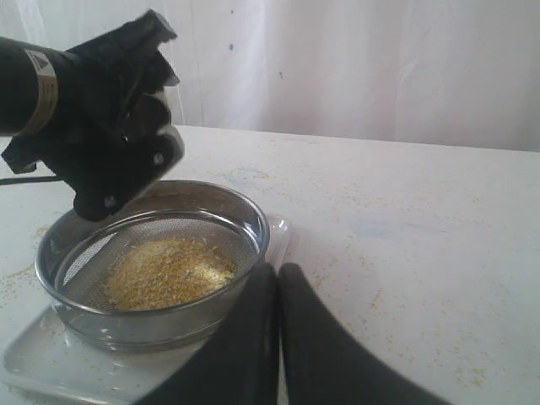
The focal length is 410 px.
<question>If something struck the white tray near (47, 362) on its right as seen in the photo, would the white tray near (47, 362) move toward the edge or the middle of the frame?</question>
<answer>The edge</answer>
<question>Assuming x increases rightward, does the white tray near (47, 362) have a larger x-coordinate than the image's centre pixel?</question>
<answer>No</answer>
